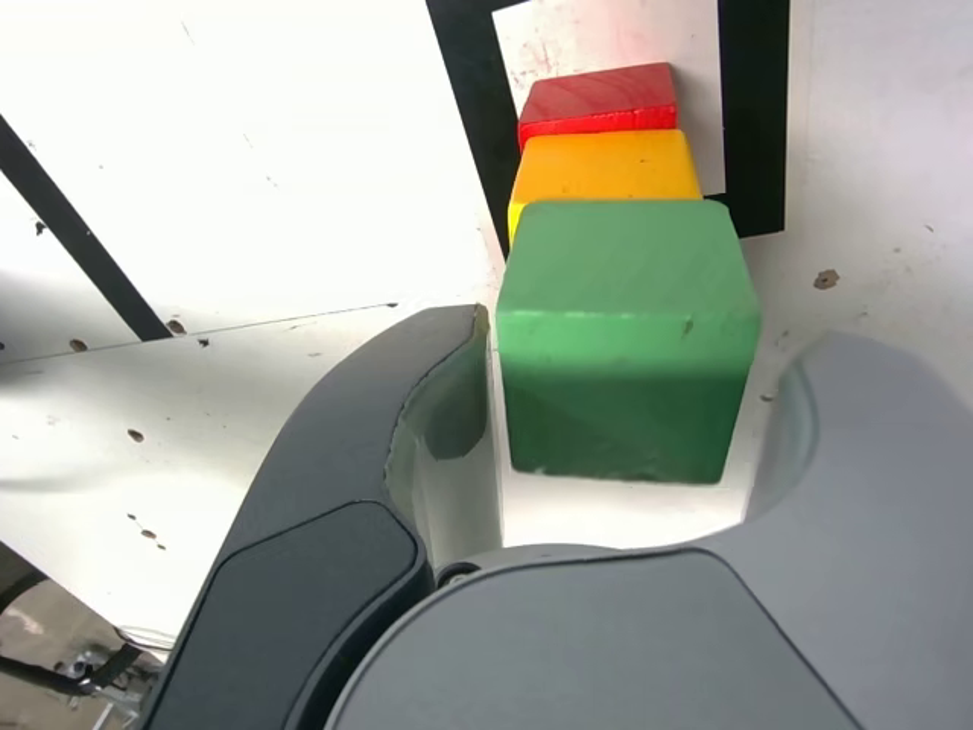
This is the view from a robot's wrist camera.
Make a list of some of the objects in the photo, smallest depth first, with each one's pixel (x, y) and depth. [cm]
1. yellow block: [625, 165], 13.4 cm
2. red block: [643, 96], 15.2 cm

